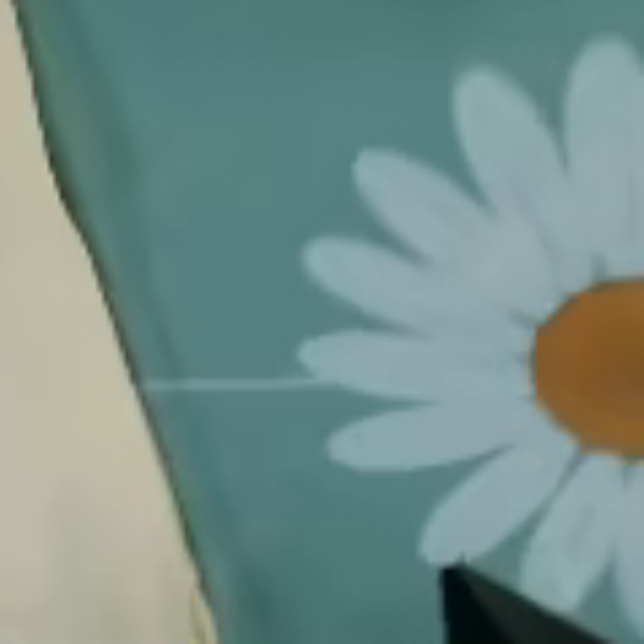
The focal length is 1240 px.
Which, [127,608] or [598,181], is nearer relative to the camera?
[598,181]

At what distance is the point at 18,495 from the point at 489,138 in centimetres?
13.1

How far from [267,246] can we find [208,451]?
0.049 m

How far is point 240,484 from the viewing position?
0.249 m

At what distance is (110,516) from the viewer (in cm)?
26.3

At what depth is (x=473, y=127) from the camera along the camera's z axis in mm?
203

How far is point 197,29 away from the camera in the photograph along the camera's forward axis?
0.671ft

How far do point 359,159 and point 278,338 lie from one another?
0.039 m

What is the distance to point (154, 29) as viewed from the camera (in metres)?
0.206

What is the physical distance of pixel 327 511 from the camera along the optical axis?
247mm

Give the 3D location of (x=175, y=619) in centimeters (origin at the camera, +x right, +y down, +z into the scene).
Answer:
(-3.3, 6.7, 27.5)

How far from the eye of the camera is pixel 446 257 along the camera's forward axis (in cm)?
21.4

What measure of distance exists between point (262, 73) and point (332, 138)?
0.016 metres

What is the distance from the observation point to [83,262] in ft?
0.759

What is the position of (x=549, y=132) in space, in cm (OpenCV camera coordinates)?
(3.5, -3.0, 20.1)

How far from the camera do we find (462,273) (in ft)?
0.706

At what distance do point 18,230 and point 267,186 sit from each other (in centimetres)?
5.1

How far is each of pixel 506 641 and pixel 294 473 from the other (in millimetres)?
82

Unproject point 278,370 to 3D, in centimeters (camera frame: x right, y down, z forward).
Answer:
(-0.8, 0.9, 23.3)

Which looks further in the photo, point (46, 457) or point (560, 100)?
point (46, 457)
